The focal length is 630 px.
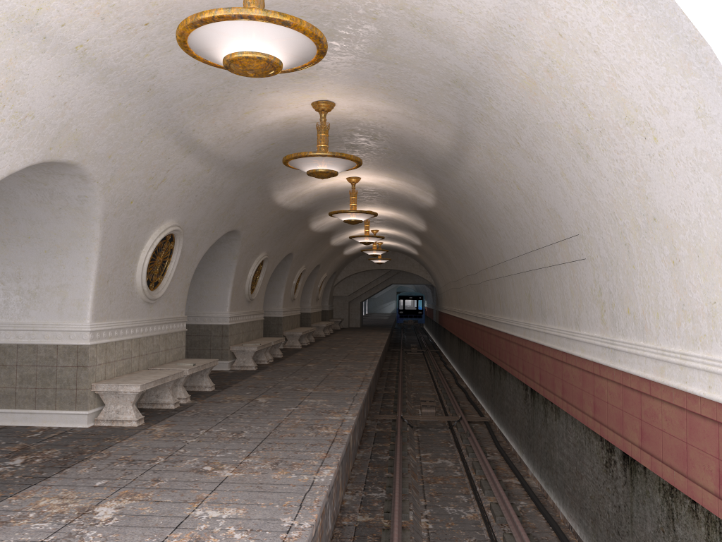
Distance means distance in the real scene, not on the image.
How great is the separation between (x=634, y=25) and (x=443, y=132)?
4.47m

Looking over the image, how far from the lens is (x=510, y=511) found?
6989 mm

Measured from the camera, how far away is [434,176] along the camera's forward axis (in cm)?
1038

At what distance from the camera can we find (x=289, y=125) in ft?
28.5

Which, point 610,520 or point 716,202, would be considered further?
point 610,520

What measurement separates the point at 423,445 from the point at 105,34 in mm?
8910

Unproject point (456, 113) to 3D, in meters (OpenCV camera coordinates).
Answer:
(1.03, -1.70, 6.76)

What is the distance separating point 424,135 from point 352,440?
4.03m

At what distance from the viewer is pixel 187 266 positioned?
10.5 meters

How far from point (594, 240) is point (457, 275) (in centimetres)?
1329

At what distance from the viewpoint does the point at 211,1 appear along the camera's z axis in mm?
5067

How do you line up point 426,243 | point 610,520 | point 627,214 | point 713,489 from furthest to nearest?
1. point 426,243
2. point 610,520
3. point 627,214
4. point 713,489

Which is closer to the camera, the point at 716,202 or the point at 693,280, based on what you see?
the point at 716,202

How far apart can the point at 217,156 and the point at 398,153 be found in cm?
293

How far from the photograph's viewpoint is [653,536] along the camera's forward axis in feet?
15.9

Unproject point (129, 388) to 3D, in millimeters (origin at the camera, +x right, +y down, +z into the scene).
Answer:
(-2772, 1405, 7482)

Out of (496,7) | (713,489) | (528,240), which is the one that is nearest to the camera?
(713,489)

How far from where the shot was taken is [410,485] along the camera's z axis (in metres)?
8.64

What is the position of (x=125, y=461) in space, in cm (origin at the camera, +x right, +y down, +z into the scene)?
(-223, 179, 591)

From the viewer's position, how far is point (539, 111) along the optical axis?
16.8 ft

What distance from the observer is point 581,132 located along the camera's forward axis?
4.71m

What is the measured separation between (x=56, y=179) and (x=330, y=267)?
20802mm

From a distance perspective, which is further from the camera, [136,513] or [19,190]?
[19,190]
